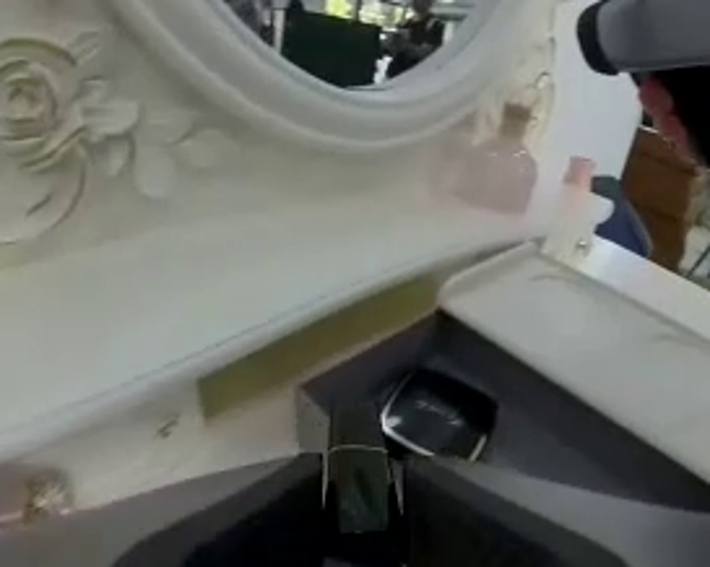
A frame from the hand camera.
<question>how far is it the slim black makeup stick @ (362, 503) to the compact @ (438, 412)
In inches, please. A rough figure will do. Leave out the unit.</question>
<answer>6</answer>
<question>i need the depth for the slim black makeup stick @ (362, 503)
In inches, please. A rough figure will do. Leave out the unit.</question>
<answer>4</answer>
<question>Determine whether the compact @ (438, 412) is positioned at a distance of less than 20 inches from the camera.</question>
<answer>Yes.</answer>
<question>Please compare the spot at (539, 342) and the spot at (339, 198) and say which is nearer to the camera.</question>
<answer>spot at (539, 342)</answer>
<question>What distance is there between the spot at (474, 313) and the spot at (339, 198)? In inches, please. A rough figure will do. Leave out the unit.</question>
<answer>6</answer>
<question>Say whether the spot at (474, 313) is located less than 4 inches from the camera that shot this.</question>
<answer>No.</answer>
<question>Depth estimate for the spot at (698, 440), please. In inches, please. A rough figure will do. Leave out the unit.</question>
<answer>7</answer>
